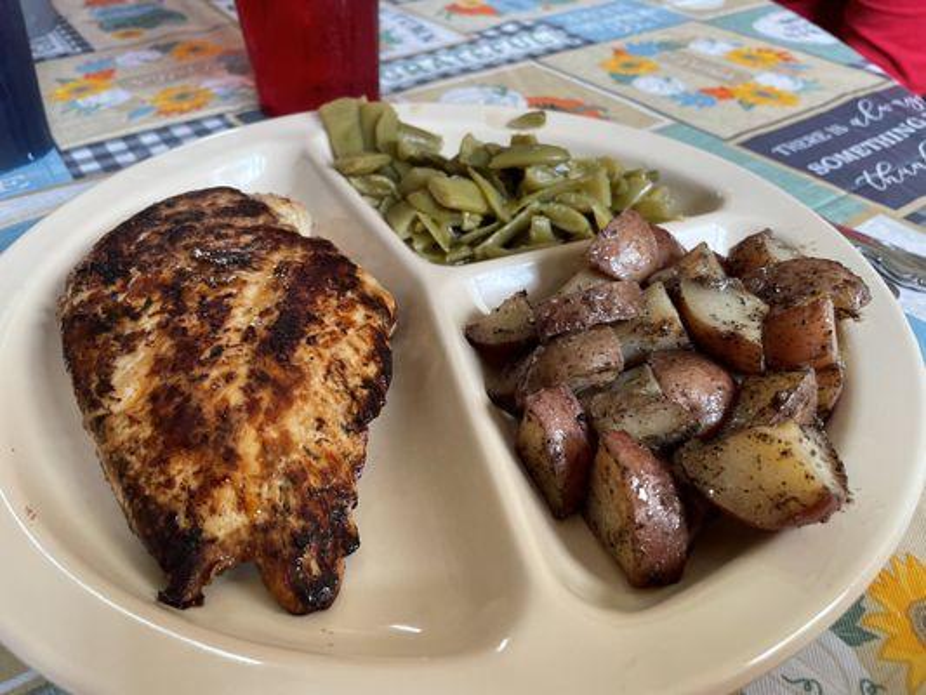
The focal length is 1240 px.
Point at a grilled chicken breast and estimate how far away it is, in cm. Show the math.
Position in the image: (230, 390)
Opposite edges: (185, 195), (285, 608)
Apparent span = √((285 − 185)² + (608 − 195)²) = 425 px
True span ≈ 13.4 cm
Distance = focal length × true span ÷ apparent span = 1240 × 13.4 ÷ 425 = 39.1 cm
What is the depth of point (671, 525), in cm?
36.1
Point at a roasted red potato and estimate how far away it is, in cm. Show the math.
Position in the image: (768, 475)
Opposite edges: (678, 461), (845, 485)
Apparent span = √((845 − 678)² + (485 − 461)²) = 169 px
True span ≈ 4.8 cm
Distance = focal length × true span ÷ apparent span = 1240 × 4.8 ÷ 169 = 35.2 cm
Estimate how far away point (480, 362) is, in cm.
43.8
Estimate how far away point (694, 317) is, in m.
0.41
